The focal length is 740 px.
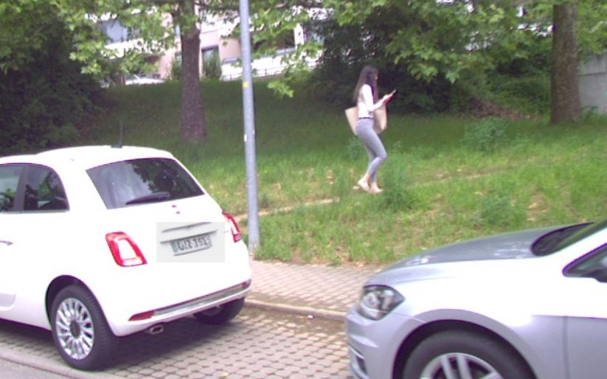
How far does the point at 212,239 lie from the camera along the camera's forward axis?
535 centimetres

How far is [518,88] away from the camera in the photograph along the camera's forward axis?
1066 inches

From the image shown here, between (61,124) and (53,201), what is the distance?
16404 millimetres

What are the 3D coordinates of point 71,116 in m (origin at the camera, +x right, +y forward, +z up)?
(-6.82, 20.82, 2.10)

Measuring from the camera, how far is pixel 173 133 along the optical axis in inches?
792

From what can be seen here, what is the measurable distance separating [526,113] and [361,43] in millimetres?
6207

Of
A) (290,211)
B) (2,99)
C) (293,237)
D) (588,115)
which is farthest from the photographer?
(2,99)

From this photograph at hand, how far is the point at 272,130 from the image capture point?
66.4 feet

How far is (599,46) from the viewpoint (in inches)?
1049

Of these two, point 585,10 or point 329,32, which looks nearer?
point 329,32

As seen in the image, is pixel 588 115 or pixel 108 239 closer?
pixel 108 239

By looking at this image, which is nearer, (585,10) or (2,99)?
(2,99)

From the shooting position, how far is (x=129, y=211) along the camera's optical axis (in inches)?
197

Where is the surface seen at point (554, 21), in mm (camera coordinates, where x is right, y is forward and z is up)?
(5595, 18005, 3772)

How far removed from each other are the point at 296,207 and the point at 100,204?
5.29 metres

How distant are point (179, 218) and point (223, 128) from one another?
15.6 meters

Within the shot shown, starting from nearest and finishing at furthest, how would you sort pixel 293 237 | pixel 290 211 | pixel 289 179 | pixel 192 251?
pixel 192 251
pixel 293 237
pixel 290 211
pixel 289 179

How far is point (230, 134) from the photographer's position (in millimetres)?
19714

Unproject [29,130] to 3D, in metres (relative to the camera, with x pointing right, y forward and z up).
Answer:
(-7.55, 19.42, 1.56)

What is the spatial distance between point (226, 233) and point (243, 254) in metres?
0.21

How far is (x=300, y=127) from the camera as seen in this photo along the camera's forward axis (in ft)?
67.7

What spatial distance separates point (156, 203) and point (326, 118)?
17280mm

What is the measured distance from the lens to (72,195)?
5.02 m
